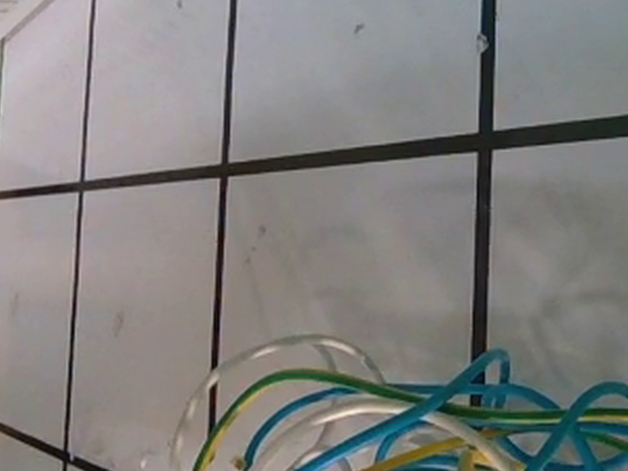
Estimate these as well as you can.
Q1. Ranking the surface at (541, 179) and the surface at (369, 171) by distance from the camera, which comes out farther?
A1. the surface at (369, 171)

Q2. How far away does the surface at (121, 137) sit from the point where this was shot? Round it.
A2. 0.30 metres

Q3. distance camera the surface at (112, 237)
Round it.
A3. 0.30 metres

